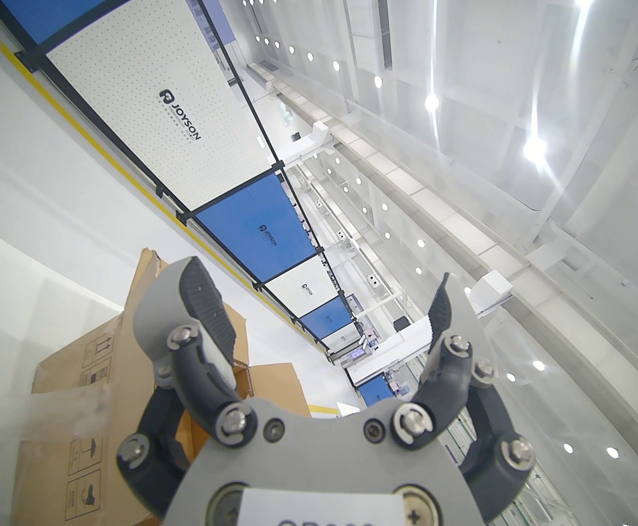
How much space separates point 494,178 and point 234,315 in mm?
6129

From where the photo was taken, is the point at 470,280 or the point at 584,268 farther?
the point at 470,280

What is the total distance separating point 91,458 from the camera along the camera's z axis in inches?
7.40

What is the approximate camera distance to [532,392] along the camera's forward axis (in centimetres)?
568.5

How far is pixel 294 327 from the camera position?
4.279 metres

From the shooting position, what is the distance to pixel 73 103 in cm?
149.7

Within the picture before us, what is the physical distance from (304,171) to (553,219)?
287.09 inches

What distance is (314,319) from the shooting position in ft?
15.213

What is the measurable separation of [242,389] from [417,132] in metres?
6.965

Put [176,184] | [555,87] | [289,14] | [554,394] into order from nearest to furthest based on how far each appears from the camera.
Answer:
[176,184], [555,87], [554,394], [289,14]

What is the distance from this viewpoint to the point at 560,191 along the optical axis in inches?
152.26

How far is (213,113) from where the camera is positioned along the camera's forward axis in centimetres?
183.2

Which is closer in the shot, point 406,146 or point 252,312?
point 252,312

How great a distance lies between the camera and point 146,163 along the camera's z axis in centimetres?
190.0

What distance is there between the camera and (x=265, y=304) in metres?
3.487

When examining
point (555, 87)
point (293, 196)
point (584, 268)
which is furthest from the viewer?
point (584, 268)

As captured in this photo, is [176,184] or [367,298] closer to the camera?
[176,184]

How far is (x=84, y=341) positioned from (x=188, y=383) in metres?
0.340

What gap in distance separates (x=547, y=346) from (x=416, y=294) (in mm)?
3611

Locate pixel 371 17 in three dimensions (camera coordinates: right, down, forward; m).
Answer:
(0.986, -5.396, 4.882)

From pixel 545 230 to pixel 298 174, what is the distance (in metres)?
7.261

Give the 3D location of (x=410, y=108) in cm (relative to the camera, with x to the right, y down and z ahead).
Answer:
(209.2, -378.7, 572.0)

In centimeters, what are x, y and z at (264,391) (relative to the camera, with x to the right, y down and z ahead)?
(-13.0, 27.6, 50.2)
